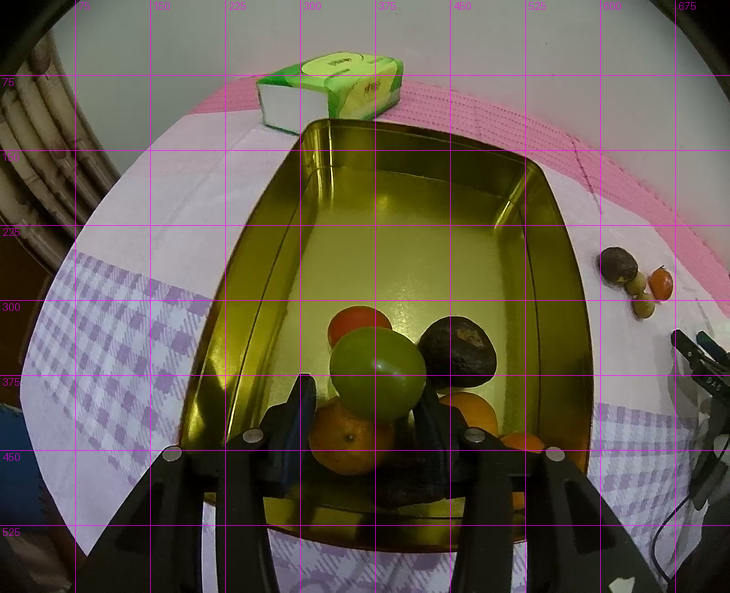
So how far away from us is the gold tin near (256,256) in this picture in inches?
5.5
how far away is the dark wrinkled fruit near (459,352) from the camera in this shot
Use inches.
4.8
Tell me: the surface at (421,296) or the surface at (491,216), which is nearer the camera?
surface at (421,296)
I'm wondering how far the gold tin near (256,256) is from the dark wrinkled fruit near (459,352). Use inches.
4.4
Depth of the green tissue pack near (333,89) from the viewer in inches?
7.0
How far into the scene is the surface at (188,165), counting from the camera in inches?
8.8
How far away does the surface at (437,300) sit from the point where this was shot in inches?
6.5
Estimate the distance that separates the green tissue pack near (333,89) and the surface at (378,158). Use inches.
3.0
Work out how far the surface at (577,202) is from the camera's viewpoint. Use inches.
8.6
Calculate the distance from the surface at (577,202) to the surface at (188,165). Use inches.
16.2
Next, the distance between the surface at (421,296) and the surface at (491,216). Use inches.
3.8
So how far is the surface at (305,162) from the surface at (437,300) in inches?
5.2
